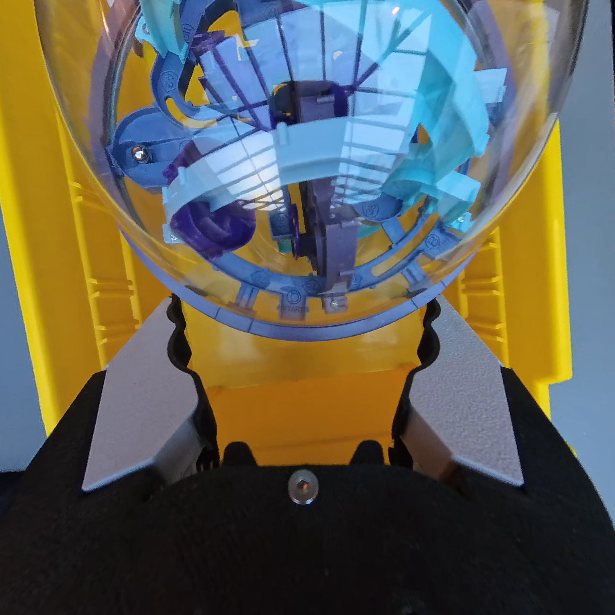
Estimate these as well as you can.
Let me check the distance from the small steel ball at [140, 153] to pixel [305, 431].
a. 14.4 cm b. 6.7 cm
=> a. 14.4 cm
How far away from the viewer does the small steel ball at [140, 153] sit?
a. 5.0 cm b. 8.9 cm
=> b. 8.9 cm
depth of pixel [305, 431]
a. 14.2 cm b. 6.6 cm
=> a. 14.2 cm
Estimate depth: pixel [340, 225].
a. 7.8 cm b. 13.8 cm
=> a. 7.8 cm
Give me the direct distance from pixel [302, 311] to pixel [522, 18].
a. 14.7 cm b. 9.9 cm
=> b. 9.9 cm
